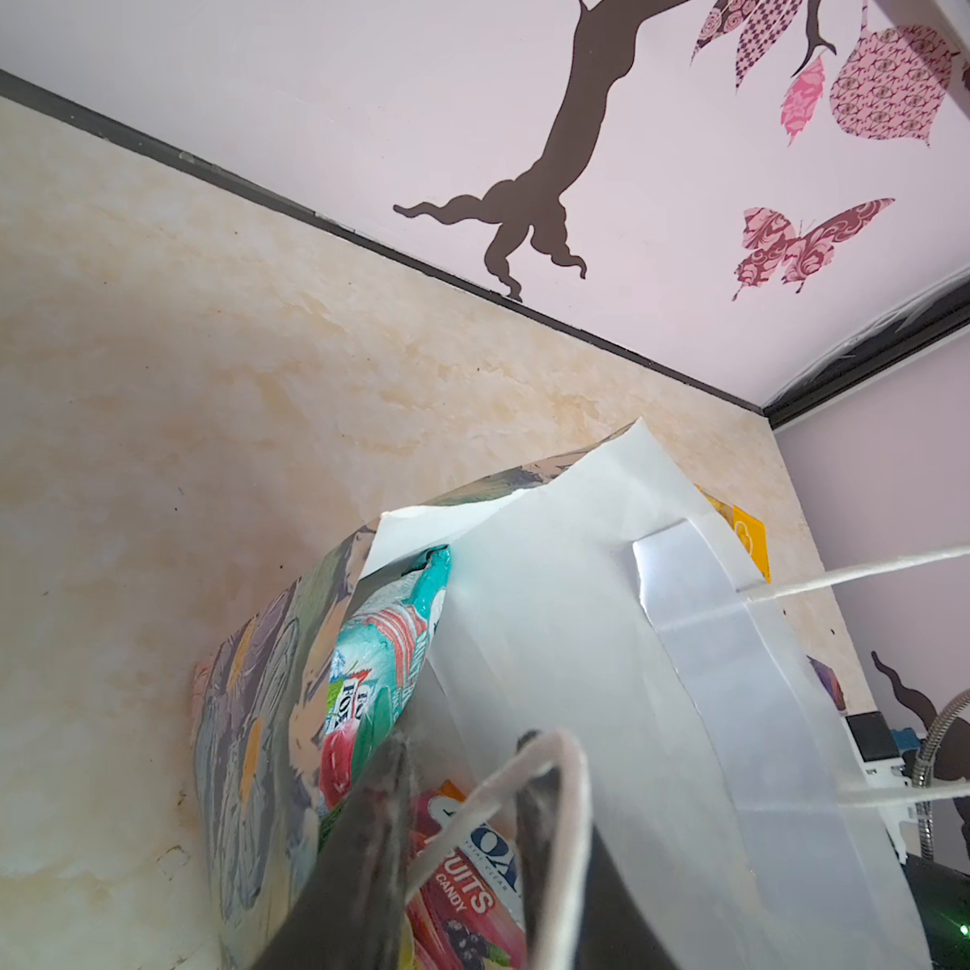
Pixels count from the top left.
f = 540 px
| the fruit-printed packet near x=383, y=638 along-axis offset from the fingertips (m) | 0.124 |
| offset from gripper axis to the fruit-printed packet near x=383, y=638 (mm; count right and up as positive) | (-32, -88) |
